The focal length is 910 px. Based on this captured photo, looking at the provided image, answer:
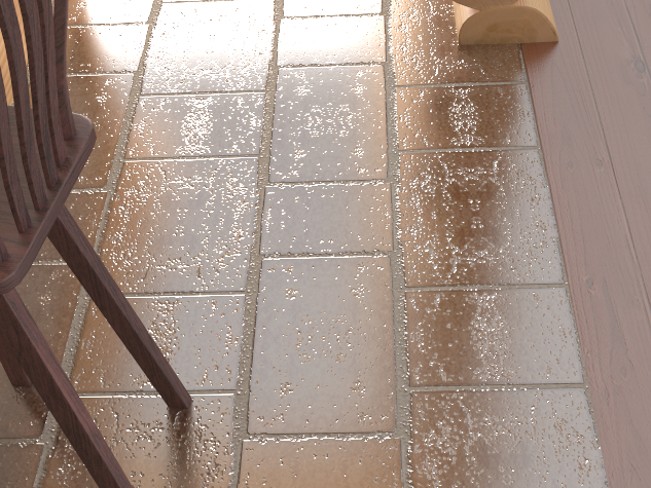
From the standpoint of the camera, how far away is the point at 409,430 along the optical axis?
207cm

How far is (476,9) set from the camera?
293 cm

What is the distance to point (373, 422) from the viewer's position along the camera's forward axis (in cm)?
209

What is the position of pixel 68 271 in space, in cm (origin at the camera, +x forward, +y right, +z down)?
(245, -69, 7)

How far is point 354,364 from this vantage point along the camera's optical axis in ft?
7.21

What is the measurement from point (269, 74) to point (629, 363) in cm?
147

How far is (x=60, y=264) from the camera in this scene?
247cm

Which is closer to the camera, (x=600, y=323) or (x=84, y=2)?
(x=600, y=323)

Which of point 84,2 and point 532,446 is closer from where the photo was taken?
point 532,446

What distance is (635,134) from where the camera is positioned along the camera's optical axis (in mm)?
2675

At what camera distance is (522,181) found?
8.44ft

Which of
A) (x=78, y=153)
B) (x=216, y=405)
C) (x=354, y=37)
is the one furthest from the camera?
(x=354, y=37)

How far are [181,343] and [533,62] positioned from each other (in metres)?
1.47

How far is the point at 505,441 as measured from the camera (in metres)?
2.04

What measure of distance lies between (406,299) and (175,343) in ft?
1.94

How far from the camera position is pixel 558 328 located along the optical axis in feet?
7.32

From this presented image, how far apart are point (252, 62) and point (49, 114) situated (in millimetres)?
1693

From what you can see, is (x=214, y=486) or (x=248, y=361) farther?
(x=248, y=361)

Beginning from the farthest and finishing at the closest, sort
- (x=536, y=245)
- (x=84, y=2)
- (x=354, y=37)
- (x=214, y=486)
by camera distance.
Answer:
(x=84, y=2)
(x=354, y=37)
(x=536, y=245)
(x=214, y=486)

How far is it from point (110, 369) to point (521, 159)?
4.22 ft

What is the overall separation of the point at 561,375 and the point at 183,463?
90cm

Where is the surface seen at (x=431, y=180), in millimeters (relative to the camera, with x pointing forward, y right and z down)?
(2599, 302, -182)

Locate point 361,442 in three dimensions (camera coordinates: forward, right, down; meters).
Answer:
(2.06, 0.08, 0.45)
